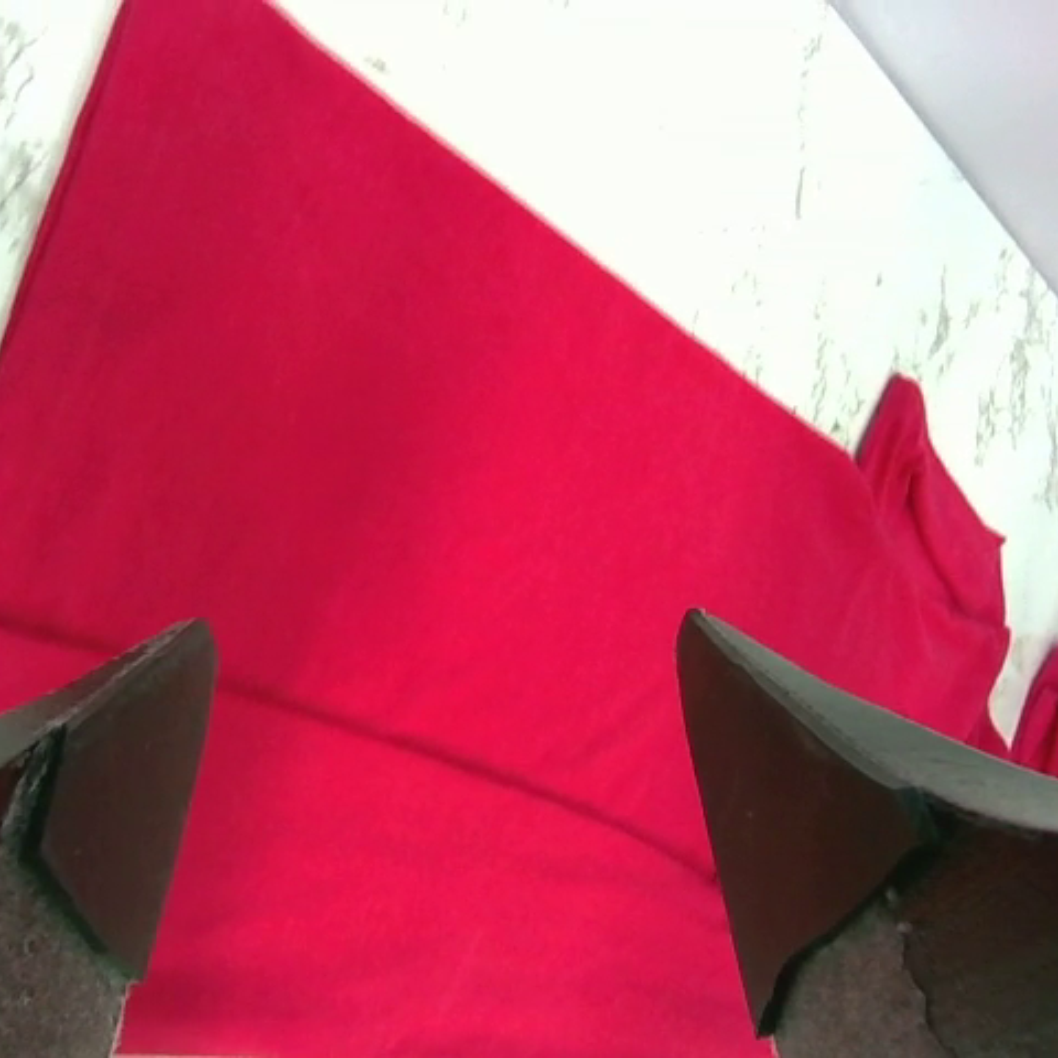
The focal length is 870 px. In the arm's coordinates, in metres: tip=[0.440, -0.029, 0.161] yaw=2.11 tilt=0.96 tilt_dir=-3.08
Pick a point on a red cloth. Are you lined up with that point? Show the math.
Red cloth: pixel (318, 402)
Spot straight below the gripper: (194, 568)
Gap right in the picture ≈ 0.041 m
Gap up in the picture ≈ 0.053 m
Picture right, in the arm's axes = (cos(yaw), sin(yaw)) = (cos(2.11), sin(2.11)) = (-0.513, 0.858)
Picture up, in the arm's axes = (-sin(yaw), cos(yaw)) = (-0.858, -0.513)
Move = gap right * picture right + gap up * picture up = 0.041 * (-0.513, 0.858) + 0.053 * (-0.858, -0.513) = (-0.067, 0.008) m
Goal = tip + move = (0.440, -0.029) + (-0.067, 0.008) = (0.373, -0.021) m
Length of the move = sqrt((-0.067)^2 + 0.008^2) = 0.067 m
Lined up (within 0.02 m)? 0.067 >= 0.02, so no
